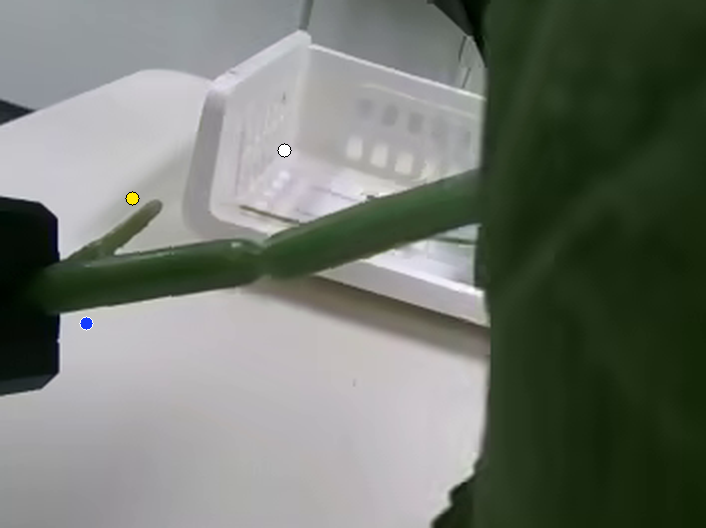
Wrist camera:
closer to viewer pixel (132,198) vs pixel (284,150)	Pixel (132,198).
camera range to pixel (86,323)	18.4 in.
